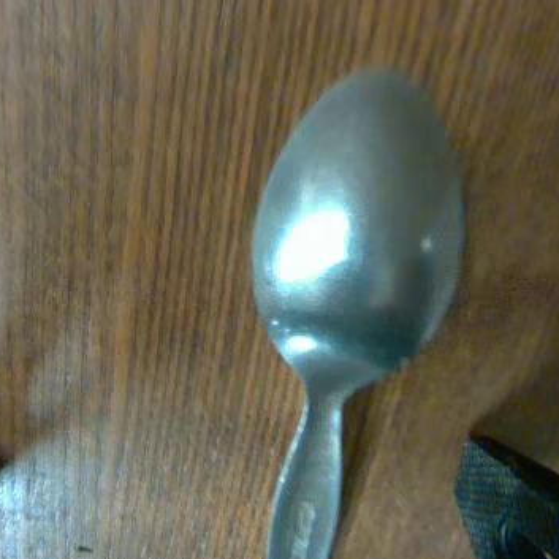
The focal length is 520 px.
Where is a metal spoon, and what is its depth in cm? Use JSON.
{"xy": [360, 219], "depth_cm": 7.7}
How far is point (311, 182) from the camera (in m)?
0.078
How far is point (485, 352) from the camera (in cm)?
9.0
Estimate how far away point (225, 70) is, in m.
0.075
